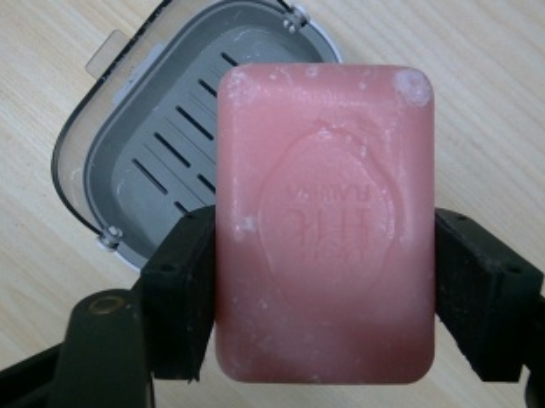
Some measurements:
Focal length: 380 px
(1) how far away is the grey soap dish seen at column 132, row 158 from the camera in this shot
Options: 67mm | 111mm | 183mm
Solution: 183mm
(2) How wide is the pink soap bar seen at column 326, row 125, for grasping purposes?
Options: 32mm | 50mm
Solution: 50mm
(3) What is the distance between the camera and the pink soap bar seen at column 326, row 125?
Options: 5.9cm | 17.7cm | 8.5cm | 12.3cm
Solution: 8.5cm
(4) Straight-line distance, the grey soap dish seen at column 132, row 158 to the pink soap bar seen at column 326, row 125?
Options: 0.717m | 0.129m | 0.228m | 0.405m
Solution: 0.129m
